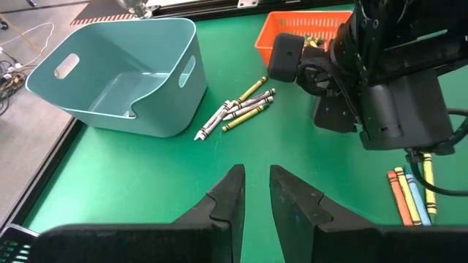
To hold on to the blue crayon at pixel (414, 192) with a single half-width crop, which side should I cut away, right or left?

left

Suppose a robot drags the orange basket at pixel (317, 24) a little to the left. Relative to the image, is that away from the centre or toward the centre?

toward the centre

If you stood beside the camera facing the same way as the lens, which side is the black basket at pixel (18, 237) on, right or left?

left

